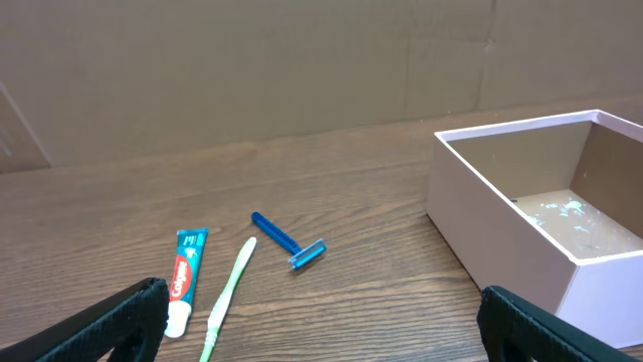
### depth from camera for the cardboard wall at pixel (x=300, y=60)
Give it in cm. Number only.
54.4

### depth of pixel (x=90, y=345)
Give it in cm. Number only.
6.5

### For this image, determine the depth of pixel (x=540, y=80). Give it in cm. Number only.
61.7

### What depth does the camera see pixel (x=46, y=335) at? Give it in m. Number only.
0.061

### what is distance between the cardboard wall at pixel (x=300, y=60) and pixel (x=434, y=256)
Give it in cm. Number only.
38.2

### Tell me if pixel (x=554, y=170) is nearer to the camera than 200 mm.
No

